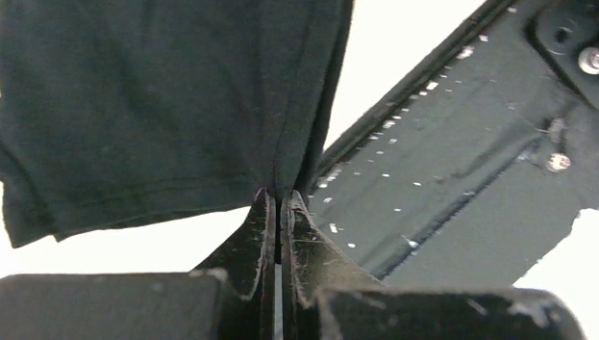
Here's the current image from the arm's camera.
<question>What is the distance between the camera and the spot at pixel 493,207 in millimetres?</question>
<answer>228 mm</answer>
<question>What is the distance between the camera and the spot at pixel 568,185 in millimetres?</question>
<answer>229 mm</answer>
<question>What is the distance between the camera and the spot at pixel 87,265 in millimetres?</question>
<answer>222 mm</answer>
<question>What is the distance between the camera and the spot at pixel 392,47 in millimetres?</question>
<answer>215 mm</answer>
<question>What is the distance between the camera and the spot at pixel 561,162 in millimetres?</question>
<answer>225 mm</answer>
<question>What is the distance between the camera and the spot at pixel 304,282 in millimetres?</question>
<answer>73 mm</answer>
